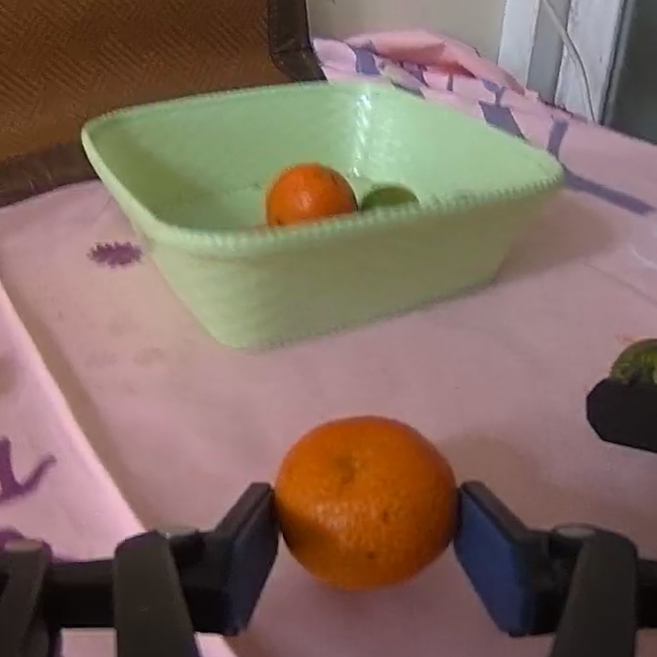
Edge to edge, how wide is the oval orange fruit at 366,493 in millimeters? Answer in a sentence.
The span of the oval orange fruit at 366,493 from edge to edge is 37mm.

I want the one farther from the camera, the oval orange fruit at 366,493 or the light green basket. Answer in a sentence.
From the camera's viewpoint, the farther of the oval orange fruit at 366,493 and the light green basket is the light green basket.

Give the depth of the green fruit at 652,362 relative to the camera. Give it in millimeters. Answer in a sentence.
The camera is separated from the green fruit at 652,362 by 193mm.

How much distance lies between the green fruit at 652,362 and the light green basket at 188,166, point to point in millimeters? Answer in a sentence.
The Euclidean distance from the green fruit at 652,362 to the light green basket at 188,166 measures 251mm.

